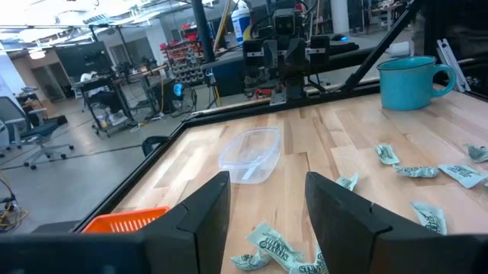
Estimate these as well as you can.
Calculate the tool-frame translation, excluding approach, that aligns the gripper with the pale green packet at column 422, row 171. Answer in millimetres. right by 190 mm, down by 74 mm
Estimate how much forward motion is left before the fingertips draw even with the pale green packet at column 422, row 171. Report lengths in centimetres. 15.3 cm
